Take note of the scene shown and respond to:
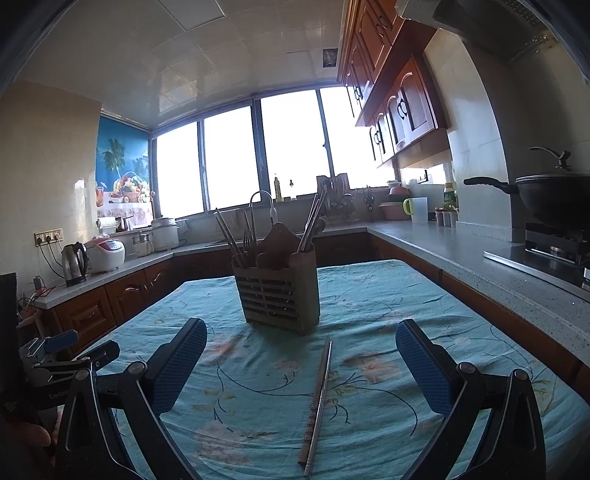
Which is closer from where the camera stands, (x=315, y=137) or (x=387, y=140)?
(x=387, y=140)

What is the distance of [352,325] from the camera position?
369 mm

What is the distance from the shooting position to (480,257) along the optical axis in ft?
1.373

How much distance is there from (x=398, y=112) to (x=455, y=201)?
2.011 feet

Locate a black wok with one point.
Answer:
(549,199)

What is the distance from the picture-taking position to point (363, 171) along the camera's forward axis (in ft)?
6.699

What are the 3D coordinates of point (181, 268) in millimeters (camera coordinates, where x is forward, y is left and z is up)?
(1569, 905, -116)

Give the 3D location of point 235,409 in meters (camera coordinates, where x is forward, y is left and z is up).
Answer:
(0.206, 0.073, -0.176)

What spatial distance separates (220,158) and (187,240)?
36.60 inches

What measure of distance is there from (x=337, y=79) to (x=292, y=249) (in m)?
2.285

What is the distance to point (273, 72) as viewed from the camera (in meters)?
1.598

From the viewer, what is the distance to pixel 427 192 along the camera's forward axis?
1.481 metres

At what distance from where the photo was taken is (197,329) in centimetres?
9.2

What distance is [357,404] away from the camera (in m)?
0.197

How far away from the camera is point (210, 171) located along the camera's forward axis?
218.4 cm

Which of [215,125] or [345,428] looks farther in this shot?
[215,125]

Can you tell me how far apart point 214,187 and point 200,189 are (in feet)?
0.553

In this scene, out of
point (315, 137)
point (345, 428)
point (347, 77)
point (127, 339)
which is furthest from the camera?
point (315, 137)
